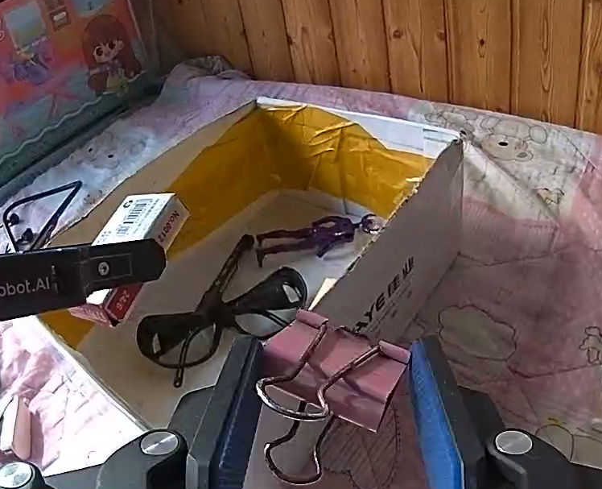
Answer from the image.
### Find the depth of point (276, 257).
roughly 47 cm

### Determine whether point (438, 206) is positioned at a distance of less than 21 cm from the camera.
no

### Say the depth of point (19, 280).
roughly 13 cm

### Estimate how far from the lens point (131, 226) is.
roughly 23 cm

### Measure the straight-line distance from point (19, 280) to point (276, 257).
roughly 35 cm

### Let me know whether point (170, 373) is farther from the camera than 20 cm.
yes

### When you look at this photo, can you tell me which of the two, point (507, 98) or point (336, 341), is positioned farther away from the camera that took it?
point (507, 98)

